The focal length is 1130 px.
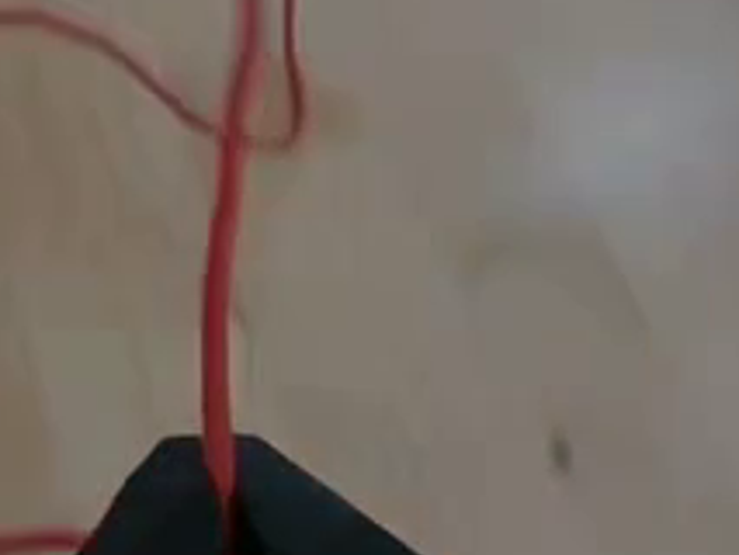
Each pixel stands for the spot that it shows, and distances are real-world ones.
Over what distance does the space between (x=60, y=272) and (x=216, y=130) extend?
53 mm

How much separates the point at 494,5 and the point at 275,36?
6.2 cm

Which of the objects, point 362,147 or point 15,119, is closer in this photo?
point 15,119

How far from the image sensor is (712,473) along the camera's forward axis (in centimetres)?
23.9

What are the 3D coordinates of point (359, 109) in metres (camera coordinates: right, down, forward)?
(-0.004, -0.039, 0.266)

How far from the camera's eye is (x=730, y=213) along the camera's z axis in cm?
28.4

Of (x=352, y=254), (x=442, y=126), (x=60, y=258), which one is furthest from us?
(x=442, y=126)

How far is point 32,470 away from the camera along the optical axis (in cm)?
19.0

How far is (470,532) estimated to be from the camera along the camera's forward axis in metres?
0.213

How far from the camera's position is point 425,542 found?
0.209m

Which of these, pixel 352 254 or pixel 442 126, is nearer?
pixel 352 254

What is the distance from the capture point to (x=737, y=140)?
300 mm

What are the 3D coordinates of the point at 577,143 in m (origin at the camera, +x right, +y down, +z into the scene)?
(0.046, -0.031, 0.281)

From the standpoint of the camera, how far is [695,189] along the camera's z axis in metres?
0.285

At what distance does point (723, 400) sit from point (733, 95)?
0.093m

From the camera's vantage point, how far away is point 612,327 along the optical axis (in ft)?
0.828

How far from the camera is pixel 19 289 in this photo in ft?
0.687

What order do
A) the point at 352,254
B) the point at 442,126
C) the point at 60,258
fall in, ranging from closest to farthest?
the point at 60,258 → the point at 352,254 → the point at 442,126

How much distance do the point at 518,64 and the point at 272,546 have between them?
22.7 cm

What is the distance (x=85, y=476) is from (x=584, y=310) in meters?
0.114

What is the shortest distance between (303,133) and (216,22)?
37mm

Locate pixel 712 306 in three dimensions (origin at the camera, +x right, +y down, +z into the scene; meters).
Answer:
(0.071, 0.007, 0.265)

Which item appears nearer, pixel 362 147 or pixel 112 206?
pixel 112 206
